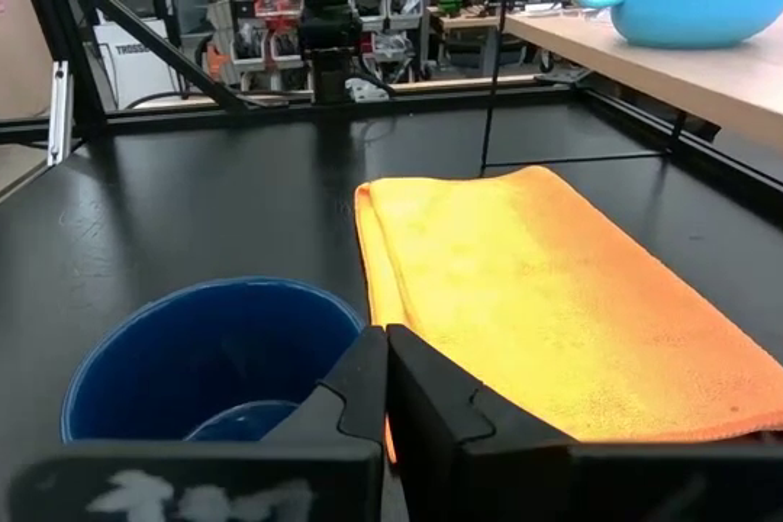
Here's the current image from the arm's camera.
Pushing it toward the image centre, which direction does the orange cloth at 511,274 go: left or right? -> left
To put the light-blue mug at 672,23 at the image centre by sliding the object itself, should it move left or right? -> left
